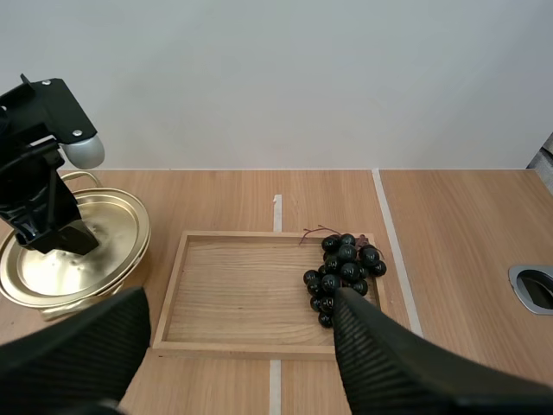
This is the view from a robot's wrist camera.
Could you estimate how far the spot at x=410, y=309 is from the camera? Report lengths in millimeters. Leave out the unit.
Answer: 410
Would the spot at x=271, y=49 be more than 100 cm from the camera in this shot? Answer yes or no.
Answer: No.
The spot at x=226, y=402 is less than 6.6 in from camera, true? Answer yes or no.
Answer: No.
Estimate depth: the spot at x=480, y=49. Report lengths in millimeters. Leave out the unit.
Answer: 418
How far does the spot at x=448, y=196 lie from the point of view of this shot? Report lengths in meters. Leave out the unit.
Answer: 0.530
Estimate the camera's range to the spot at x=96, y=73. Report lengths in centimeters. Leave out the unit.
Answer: 44.8
